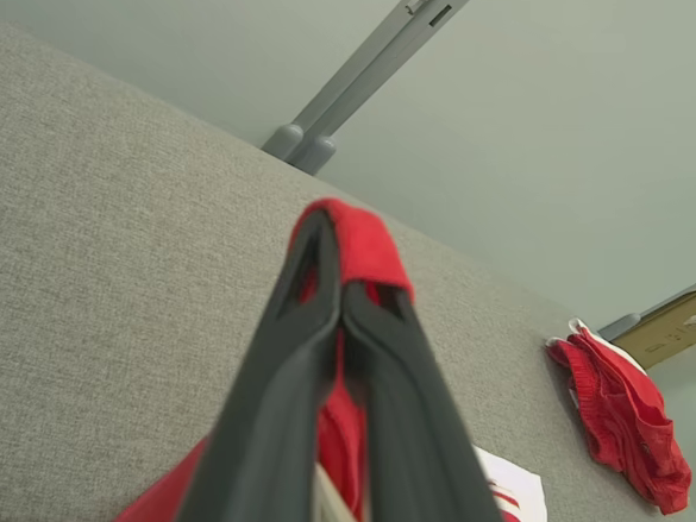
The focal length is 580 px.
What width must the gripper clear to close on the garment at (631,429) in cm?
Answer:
6.9
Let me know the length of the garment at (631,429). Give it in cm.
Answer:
17.7
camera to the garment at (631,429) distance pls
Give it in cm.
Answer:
49.3
